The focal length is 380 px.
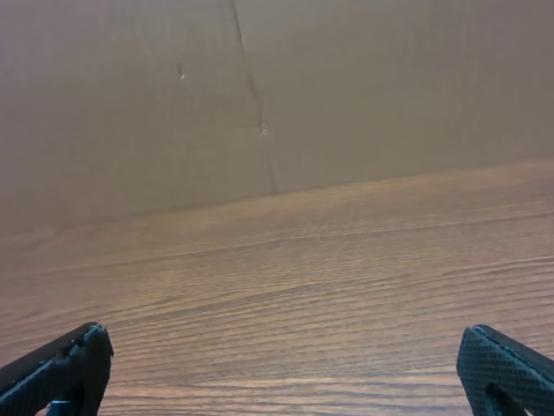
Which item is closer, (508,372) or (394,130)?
(508,372)

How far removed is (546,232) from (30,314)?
61.9 cm

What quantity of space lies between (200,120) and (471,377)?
56.7 cm

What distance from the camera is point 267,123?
59.0 centimetres

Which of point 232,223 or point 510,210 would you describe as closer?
point 510,210

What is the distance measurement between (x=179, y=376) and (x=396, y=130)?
452 millimetres

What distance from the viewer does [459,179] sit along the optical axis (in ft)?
1.828

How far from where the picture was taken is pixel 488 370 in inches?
3.20

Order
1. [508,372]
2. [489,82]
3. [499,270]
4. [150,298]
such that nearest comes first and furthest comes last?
[508,372], [499,270], [150,298], [489,82]

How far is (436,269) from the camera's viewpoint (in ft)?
1.265

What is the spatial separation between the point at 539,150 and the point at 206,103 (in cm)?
52.2

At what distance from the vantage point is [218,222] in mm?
601

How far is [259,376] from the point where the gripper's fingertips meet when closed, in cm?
24.6

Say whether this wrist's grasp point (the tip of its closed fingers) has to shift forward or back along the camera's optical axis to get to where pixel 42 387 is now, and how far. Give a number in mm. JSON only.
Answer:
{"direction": "back", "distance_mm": 25}

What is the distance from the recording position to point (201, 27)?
53.4 cm

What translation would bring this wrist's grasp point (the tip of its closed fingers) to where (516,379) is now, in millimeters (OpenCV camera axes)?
(45, -1, -23)

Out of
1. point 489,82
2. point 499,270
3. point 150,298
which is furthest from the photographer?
point 489,82

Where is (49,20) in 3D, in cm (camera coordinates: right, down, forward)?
(-33.4, -27.5, 54.8)

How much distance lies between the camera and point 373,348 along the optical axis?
0.314m

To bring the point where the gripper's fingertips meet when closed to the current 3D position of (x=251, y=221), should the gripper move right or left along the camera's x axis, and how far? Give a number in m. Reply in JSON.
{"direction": "left", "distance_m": 0.041}

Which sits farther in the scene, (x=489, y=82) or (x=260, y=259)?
(x=489, y=82)

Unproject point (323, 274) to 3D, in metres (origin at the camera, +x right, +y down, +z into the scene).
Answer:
(0.053, 0.074, 0.421)

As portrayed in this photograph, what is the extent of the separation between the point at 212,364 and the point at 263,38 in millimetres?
431

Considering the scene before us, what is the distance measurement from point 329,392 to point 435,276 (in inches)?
6.58

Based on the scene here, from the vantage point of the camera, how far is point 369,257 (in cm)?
43.2

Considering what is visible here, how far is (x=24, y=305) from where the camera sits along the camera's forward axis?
0.497 meters

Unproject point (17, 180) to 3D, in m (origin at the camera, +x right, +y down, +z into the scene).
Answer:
(-0.471, -0.049, 0.684)
